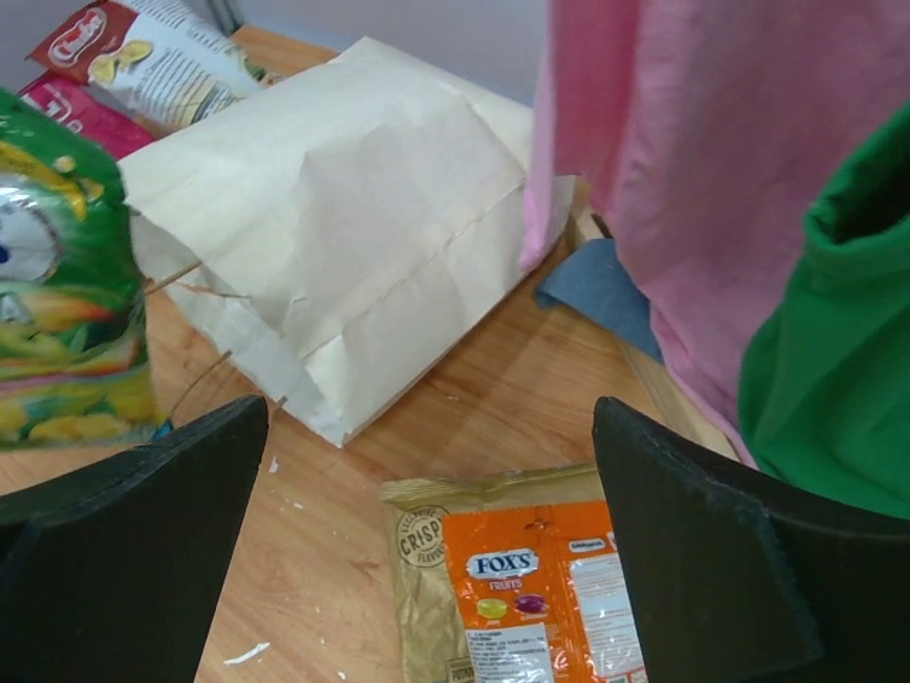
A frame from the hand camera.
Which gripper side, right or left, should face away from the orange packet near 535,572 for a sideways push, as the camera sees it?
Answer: Left
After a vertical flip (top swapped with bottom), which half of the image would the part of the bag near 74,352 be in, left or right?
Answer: Left
